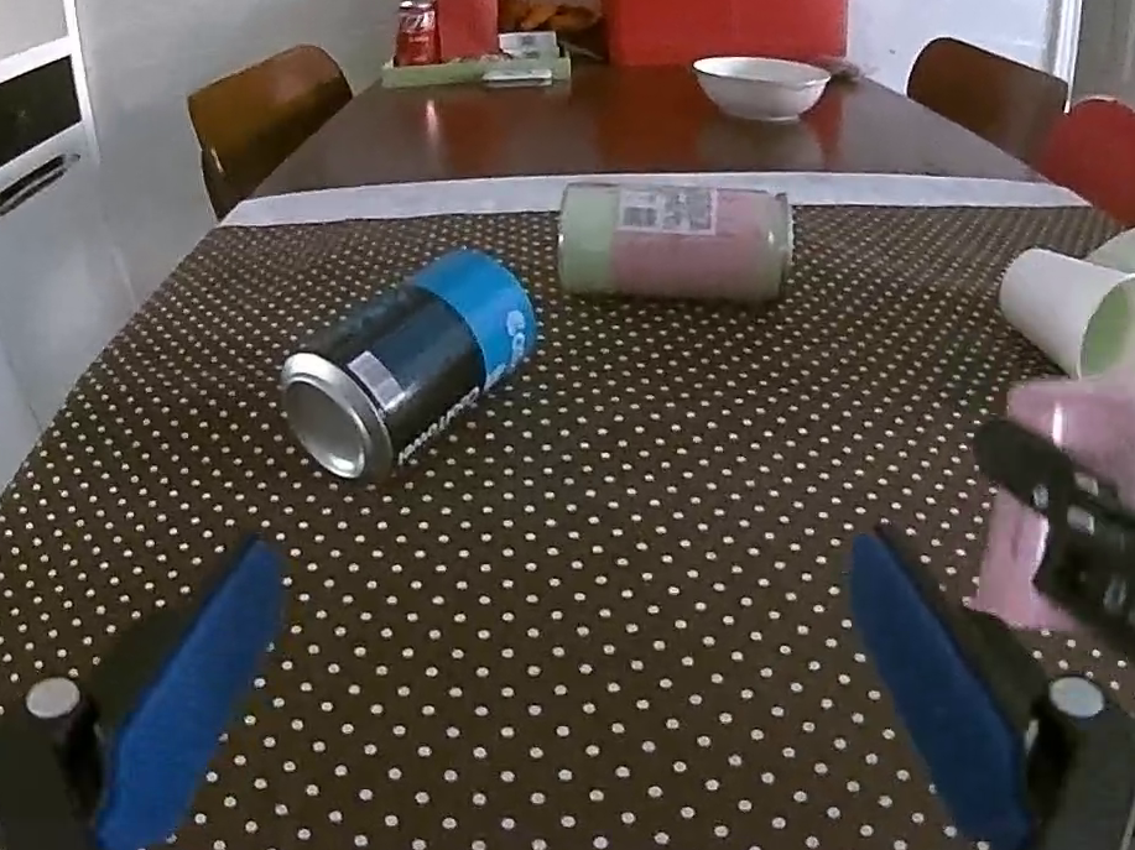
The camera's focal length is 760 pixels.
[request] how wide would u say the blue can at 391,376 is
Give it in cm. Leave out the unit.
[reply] 6.4
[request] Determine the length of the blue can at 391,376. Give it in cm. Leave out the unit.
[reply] 12.7
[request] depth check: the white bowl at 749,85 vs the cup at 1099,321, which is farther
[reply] white bowl
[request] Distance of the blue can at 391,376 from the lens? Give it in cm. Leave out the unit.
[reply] 30.6
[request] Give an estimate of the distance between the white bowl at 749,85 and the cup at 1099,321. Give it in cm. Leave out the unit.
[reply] 57.5
